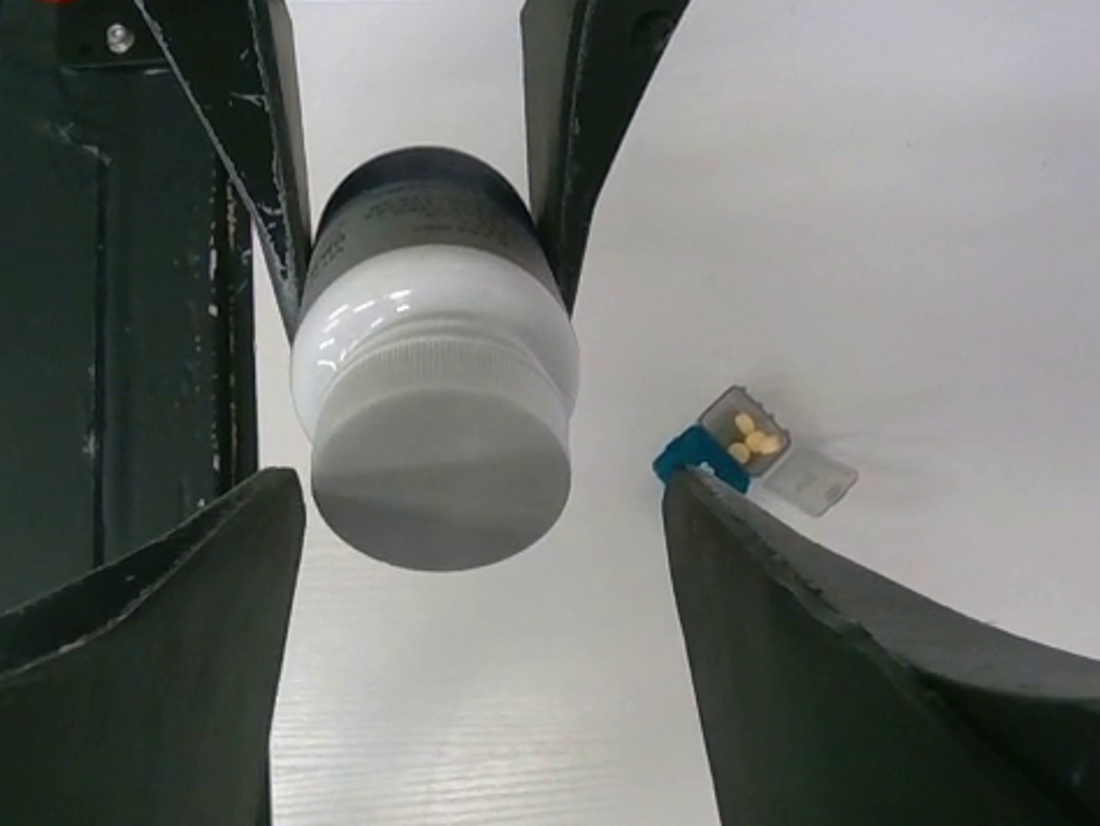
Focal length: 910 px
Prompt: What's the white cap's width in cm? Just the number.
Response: 3.7

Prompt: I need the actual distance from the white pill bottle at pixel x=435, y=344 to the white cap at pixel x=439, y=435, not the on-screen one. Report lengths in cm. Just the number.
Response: 1.3

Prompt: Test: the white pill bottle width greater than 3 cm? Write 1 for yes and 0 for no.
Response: 1

